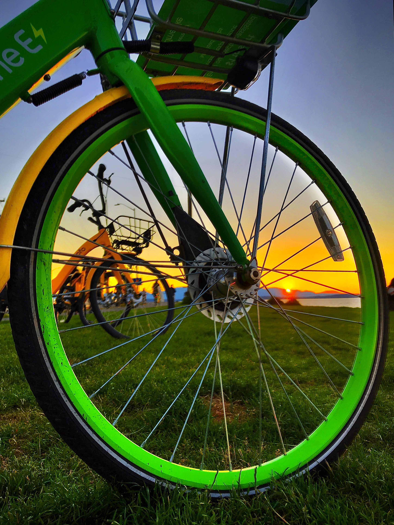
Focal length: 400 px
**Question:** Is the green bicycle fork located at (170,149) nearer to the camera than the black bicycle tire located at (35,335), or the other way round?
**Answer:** the black bicycle tire

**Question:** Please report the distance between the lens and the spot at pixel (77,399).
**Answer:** ~56.5 cm

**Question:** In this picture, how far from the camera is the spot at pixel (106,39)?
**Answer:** ~65.2 cm

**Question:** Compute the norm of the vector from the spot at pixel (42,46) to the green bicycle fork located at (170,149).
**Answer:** ~24.2 cm

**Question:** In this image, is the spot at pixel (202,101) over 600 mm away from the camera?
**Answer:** yes

